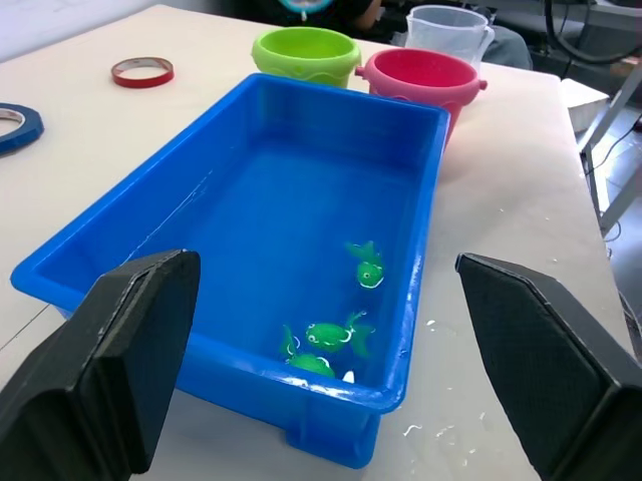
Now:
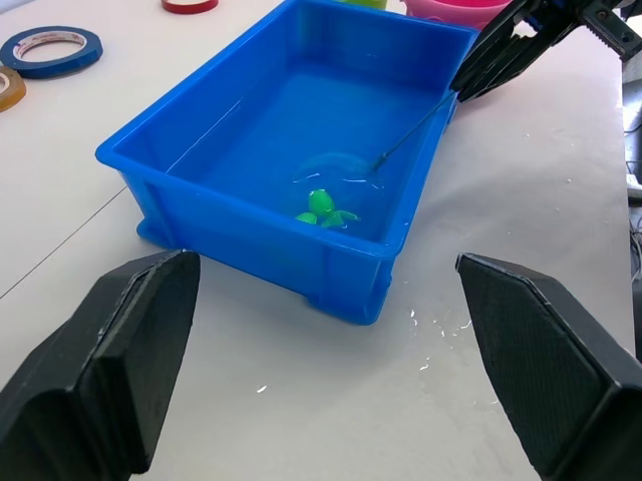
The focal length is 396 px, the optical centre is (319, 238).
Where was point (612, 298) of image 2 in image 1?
hidden
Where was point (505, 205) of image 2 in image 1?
hidden
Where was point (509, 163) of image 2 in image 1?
[490, 243]
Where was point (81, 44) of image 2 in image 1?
[19, 122]
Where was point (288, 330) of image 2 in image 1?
[264, 479]
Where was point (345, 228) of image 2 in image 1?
hidden
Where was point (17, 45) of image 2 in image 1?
out of view
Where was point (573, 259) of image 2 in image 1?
hidden
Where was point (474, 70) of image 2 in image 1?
moved
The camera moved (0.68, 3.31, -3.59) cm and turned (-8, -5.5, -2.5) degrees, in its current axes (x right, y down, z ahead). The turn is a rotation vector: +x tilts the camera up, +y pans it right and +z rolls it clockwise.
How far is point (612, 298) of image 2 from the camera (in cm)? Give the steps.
Same point in image 1: hidden, so can't triangulate
Depth by eye ≈ 26.6 cm
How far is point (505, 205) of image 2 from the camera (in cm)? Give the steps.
Same point in image 1: hidden, so can't triangulate
Depth by eye ≈ 32.2 cm
